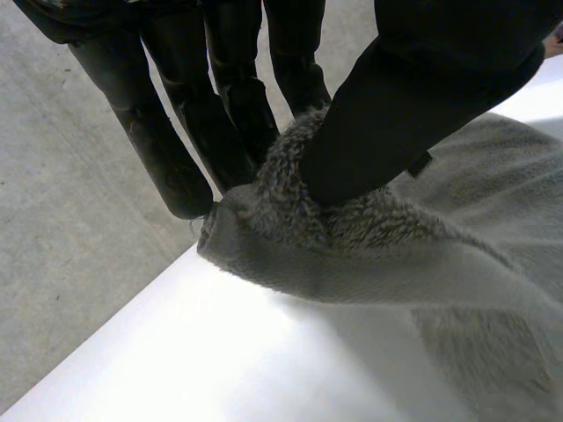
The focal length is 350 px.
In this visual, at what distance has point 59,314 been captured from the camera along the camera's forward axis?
65.5 cm

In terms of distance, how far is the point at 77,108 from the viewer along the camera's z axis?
2.158 ft

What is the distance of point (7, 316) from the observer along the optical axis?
2.004ft

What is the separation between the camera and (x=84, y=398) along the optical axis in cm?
51.2

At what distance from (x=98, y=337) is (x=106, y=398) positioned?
0.211 meters

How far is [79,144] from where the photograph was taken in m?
0.662

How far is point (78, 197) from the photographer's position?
2.184 ft

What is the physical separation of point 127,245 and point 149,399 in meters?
0.371

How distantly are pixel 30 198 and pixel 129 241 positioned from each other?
191 millimetres

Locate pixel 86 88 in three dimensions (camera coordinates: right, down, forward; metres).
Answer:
(-0.379, -0.244, 0.664)

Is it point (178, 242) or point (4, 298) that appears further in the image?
point (178, 242)

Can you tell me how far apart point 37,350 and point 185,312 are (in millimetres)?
324

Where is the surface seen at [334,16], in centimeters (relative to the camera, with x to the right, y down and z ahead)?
(15.6, -59.0, 102.2)

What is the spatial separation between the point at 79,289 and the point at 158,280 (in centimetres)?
14.8

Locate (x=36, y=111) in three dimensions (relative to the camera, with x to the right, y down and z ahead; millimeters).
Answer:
(-446, -187, 620)

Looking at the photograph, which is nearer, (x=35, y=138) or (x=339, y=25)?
(x=35, y=138)

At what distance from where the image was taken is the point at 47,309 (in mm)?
645

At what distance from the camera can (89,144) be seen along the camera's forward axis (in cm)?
67.2

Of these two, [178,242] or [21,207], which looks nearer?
[21,207]

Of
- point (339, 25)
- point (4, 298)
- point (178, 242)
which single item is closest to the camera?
point (4, 298)

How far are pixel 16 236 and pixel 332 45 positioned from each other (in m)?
0.930

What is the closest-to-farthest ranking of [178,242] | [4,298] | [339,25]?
[4,298] → [178,242] → [339,25]

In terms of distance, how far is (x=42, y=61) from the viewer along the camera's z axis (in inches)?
24.46
